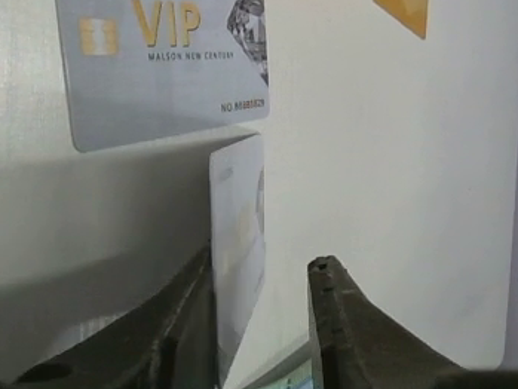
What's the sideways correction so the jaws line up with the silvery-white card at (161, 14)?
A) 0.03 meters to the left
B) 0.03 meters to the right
A)

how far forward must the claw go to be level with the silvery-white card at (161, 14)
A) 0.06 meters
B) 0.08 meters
A)

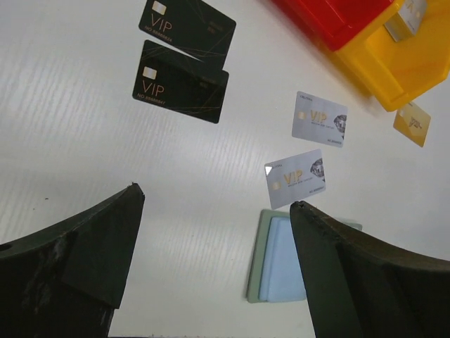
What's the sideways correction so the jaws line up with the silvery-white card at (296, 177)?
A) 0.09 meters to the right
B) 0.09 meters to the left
A)

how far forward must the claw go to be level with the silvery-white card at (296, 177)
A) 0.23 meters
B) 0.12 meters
B)

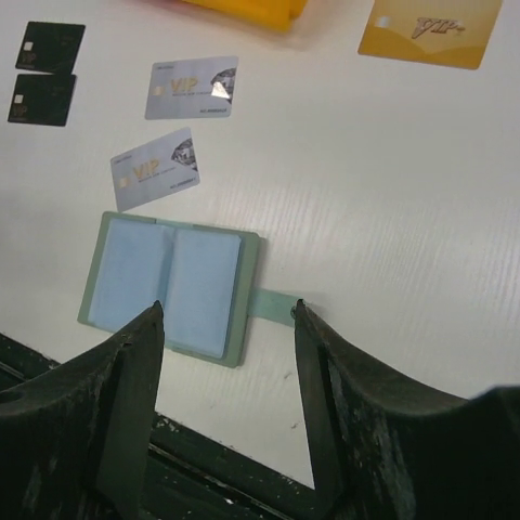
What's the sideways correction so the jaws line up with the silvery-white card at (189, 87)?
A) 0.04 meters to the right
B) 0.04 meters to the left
B)

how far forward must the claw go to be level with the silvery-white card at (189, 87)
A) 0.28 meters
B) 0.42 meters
A)

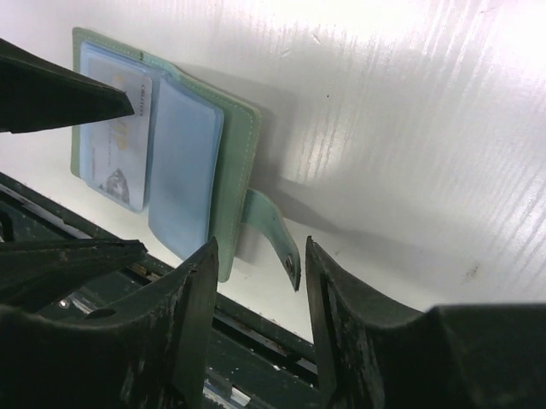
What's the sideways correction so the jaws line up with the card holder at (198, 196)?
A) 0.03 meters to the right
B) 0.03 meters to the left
B)

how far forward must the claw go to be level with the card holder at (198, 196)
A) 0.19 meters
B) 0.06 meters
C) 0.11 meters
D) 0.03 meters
D)

